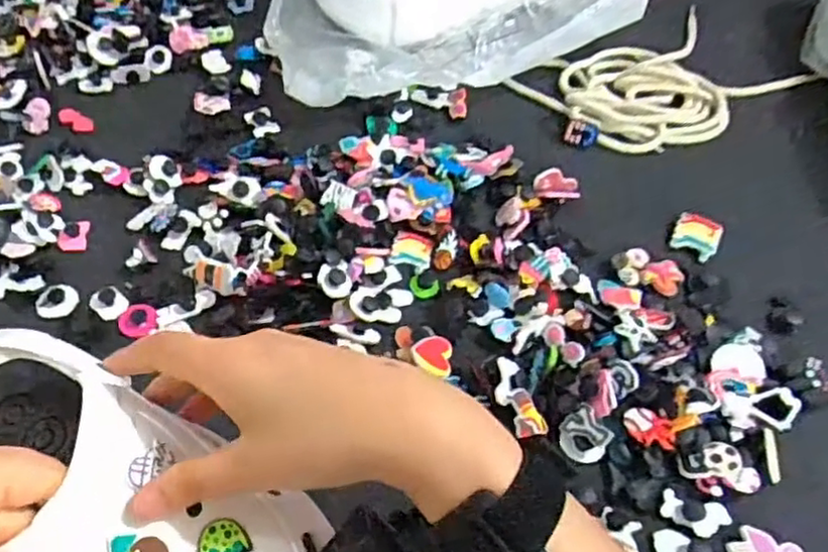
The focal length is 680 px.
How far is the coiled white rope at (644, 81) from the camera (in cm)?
54.6
